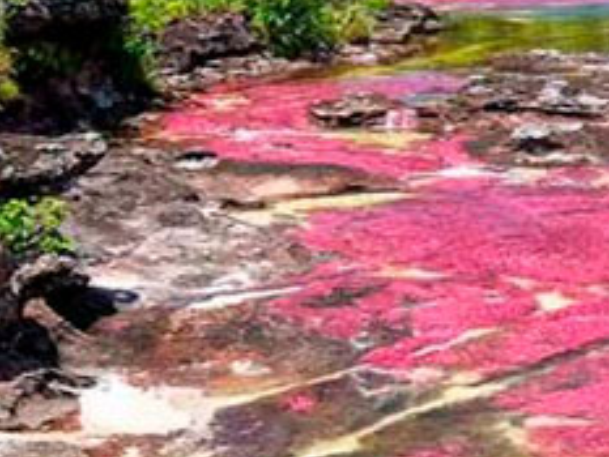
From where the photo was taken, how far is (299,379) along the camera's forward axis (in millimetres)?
16887

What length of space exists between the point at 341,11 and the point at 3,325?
3439cm

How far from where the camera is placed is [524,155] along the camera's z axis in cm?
3010

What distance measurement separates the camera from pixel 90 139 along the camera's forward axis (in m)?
23.4

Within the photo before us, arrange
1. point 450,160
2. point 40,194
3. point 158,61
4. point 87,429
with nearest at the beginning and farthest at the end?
1. point 87,429
2. point 40,194
3. point 450,160
4. point 158,61

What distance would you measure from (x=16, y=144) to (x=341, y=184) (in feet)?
22.9

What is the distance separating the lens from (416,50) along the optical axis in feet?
159

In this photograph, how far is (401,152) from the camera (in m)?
31.3

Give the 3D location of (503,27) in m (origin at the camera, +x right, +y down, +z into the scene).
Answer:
(7.76, -7.83, 53.95)

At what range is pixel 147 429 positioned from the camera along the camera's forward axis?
15713 mm

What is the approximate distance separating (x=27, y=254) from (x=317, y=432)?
18.7 feet

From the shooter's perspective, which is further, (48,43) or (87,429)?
(48,43)

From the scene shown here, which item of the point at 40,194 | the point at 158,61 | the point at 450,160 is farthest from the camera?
the point at 158,61

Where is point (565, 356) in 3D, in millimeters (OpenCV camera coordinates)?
(3249, 1590, 16954)

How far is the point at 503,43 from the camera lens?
48.8 metres

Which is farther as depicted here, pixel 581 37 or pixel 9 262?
pixel 581 37

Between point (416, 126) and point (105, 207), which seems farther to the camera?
point (416, 126)

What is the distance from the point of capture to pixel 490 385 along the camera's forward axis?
16.2m

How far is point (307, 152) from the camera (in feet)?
102

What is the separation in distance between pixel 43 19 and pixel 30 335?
15897mm

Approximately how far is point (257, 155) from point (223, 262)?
9081mm

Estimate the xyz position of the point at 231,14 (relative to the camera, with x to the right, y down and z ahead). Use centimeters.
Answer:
(-243, -716, 4688)

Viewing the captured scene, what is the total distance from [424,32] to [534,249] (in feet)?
104
